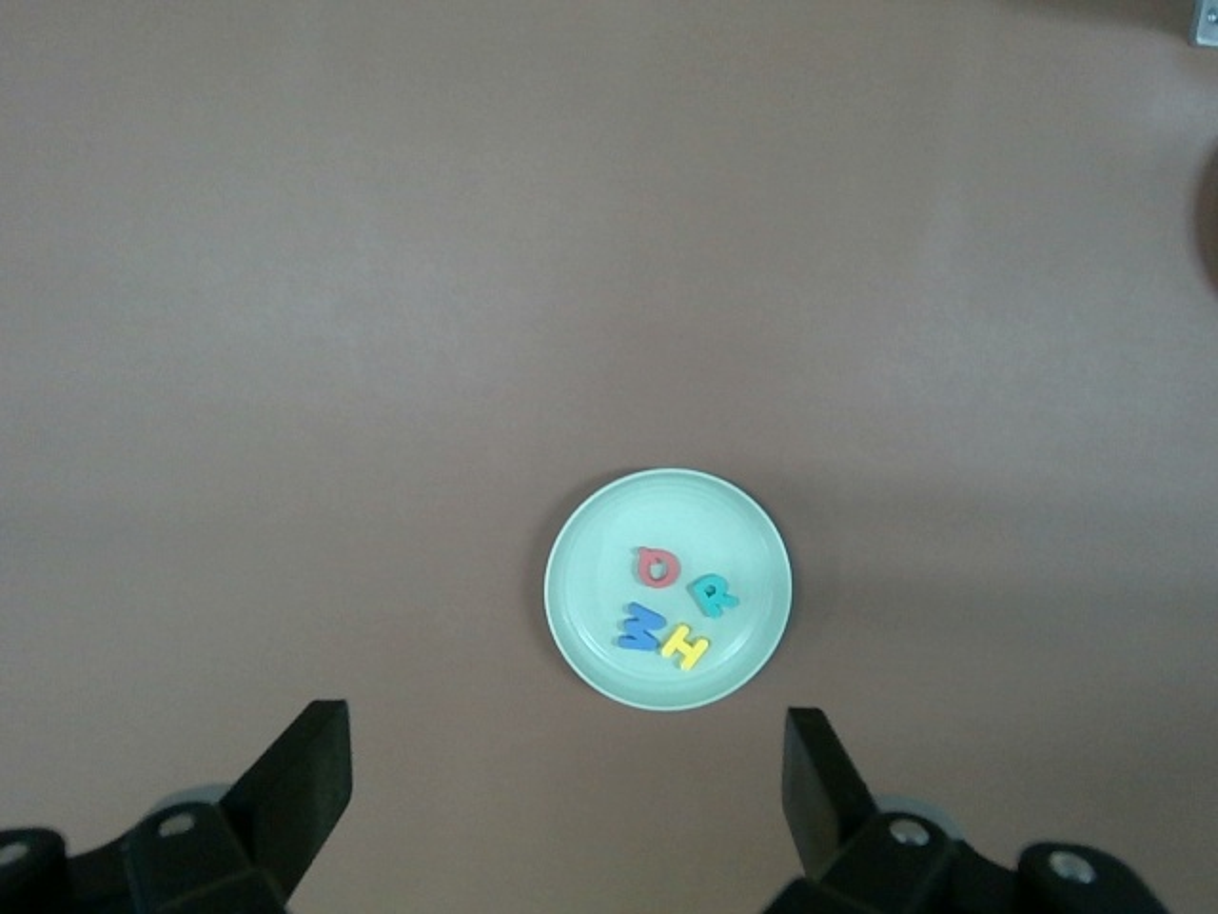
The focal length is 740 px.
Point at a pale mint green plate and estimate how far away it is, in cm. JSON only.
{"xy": [687, 513], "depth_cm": 60.9}
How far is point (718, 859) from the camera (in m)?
0.646
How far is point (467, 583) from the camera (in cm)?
61.5
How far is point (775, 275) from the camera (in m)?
0.599
